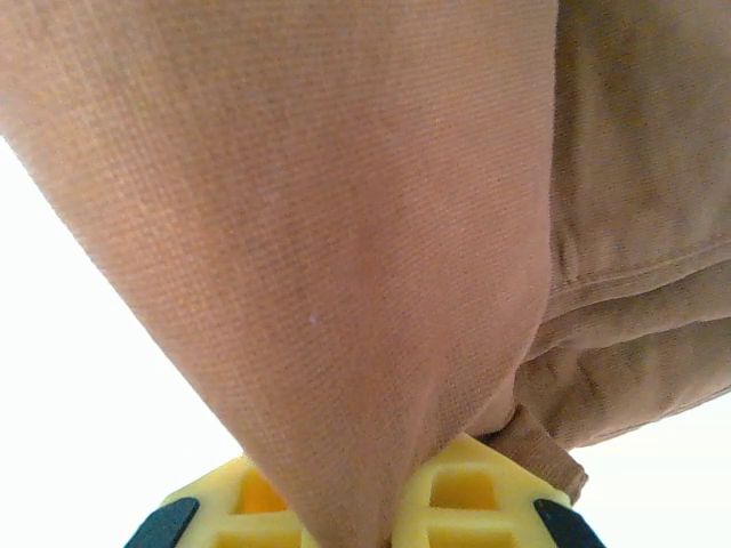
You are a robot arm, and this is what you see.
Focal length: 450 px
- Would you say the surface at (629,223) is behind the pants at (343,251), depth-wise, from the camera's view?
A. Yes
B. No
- A
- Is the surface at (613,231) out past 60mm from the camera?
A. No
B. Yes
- B
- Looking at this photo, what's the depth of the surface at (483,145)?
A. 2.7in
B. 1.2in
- A
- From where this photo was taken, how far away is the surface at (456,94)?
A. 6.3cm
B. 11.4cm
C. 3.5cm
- A
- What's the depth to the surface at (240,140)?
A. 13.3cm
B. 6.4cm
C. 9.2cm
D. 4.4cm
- D
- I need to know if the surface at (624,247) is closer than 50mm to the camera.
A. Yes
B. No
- B
